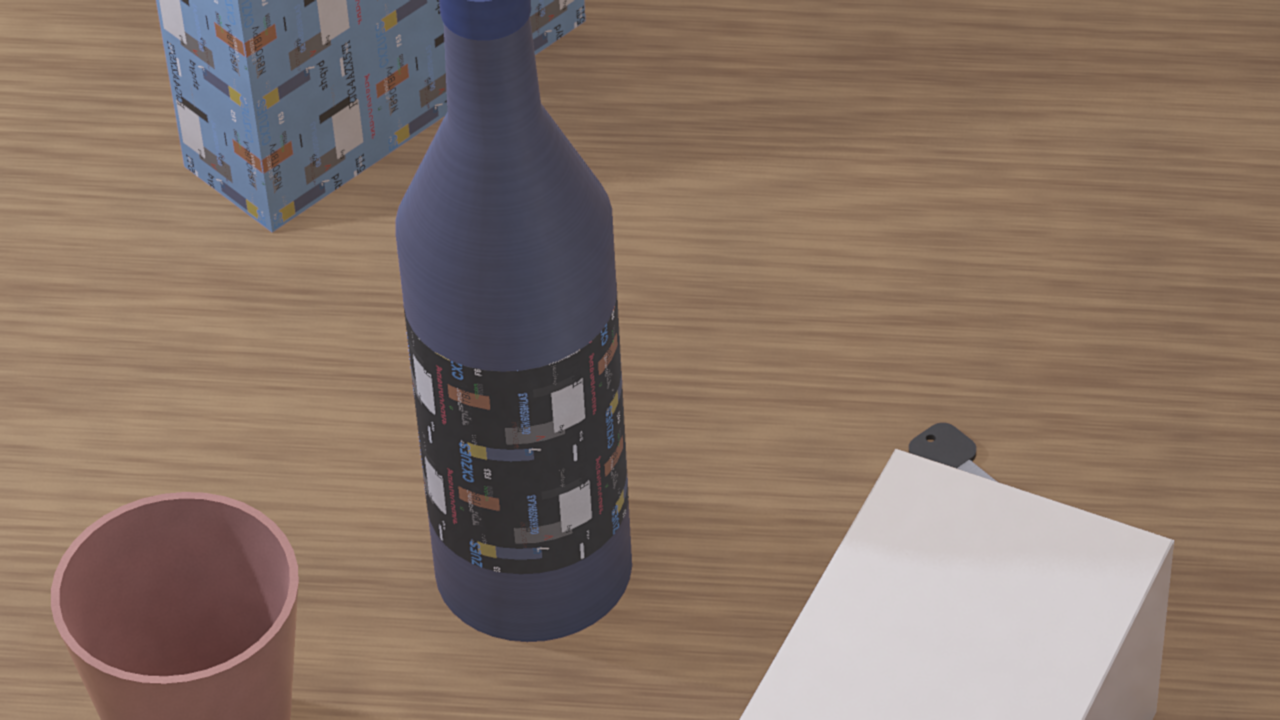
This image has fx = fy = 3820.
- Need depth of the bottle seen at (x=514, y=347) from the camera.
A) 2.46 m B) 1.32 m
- B) 1.32 m
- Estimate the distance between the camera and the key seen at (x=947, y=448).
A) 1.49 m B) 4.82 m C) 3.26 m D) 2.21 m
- A) 1.49 m
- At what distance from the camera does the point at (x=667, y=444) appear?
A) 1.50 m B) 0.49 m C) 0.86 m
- A) 1.50 m
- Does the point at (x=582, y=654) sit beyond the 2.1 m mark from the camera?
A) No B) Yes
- A) No
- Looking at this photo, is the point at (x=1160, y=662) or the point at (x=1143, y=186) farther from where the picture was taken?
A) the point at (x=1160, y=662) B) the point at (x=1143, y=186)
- B) the point at (x=1143, y=186)
